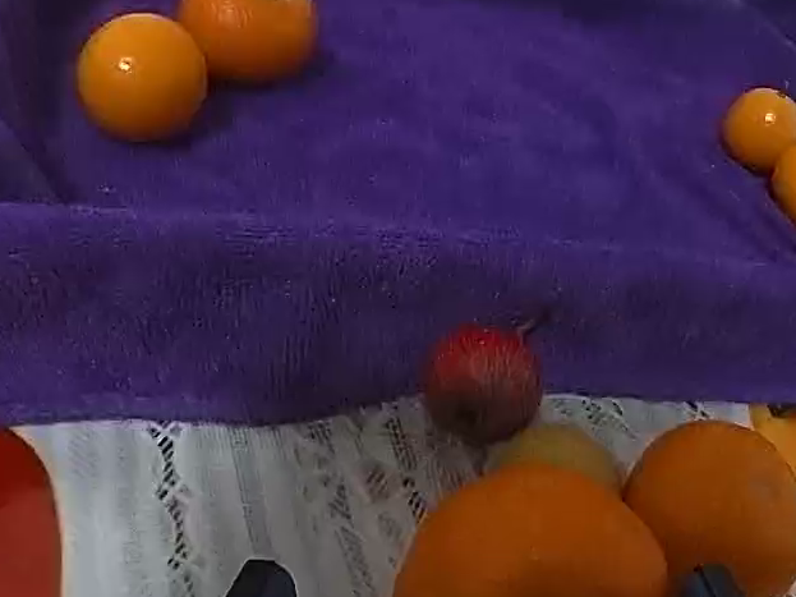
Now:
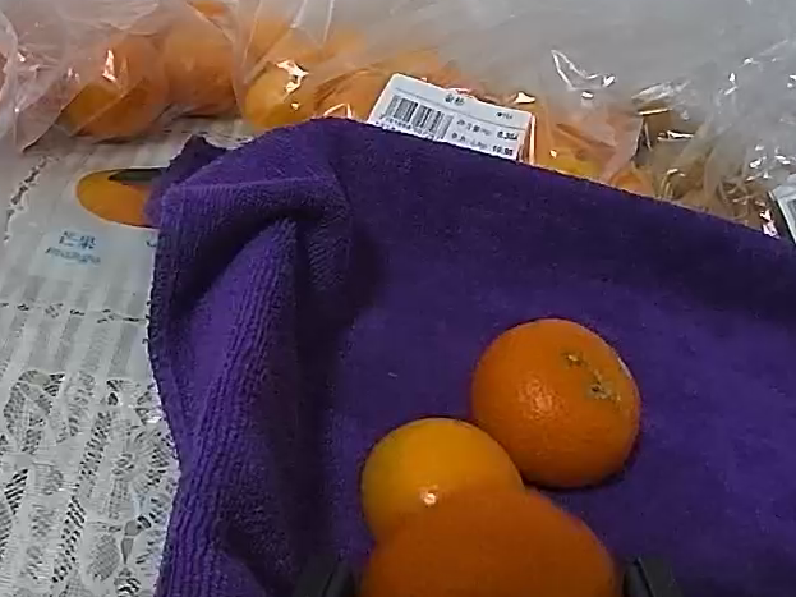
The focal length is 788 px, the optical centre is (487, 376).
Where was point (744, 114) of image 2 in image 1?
out of view
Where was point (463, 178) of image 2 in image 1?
out of view
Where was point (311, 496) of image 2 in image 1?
[43, 97]
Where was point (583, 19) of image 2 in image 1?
out of view
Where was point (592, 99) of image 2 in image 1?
out of view
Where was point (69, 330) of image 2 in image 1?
out of view
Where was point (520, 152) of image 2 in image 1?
out of view
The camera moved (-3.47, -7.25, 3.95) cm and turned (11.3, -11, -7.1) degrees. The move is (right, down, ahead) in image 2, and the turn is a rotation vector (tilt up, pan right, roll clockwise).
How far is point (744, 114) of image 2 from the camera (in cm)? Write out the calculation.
In image 1: out of view, so can't triangulate
Depth ≈ 32.4 cm
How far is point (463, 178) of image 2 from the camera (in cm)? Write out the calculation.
In image 1: out of view, so can't triangulate
Depth ≈ 24.3 cm
